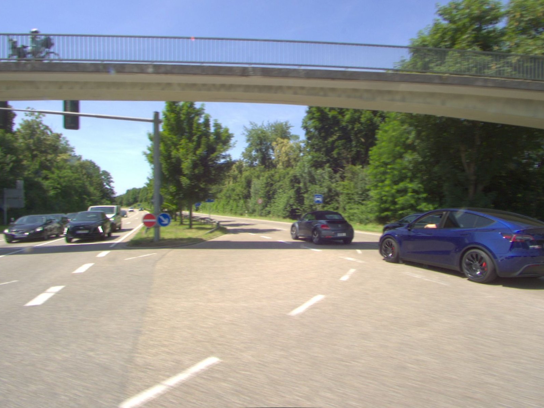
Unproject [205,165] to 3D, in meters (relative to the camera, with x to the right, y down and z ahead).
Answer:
(-4.41, -2.43, 22.23)

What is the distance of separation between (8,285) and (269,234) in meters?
14.8

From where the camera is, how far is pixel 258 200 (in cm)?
5080

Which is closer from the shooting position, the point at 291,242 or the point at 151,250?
the point at 151,250

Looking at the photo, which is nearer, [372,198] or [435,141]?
[435,141]

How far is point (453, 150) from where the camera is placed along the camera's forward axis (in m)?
23.0

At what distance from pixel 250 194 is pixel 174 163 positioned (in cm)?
3850

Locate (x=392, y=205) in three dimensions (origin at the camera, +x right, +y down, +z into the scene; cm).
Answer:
(922, 8, 2539)

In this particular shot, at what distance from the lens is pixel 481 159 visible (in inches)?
765

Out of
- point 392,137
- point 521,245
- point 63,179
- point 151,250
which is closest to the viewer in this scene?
point 521,245

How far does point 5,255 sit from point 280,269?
10.4 m

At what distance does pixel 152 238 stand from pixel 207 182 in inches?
325

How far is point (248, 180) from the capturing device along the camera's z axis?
59779mm

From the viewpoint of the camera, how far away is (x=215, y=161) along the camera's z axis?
22.0 meters

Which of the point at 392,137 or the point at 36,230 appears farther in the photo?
the point at 392,137

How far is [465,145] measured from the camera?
19.4 metres

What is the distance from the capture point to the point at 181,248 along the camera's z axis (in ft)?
42.1

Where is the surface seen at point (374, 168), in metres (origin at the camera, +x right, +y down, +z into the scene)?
(8.22, -2.71, 26.58)

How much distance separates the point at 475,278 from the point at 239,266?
573 centimetres

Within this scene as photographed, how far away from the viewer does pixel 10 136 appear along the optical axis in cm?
4372

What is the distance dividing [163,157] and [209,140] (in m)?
3.27

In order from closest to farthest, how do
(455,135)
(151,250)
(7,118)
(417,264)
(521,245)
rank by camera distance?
1. (521,245)
2. (417,264)
3. (151,250)
4. (7,118)
5. (455,135)

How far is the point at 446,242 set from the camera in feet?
26.3
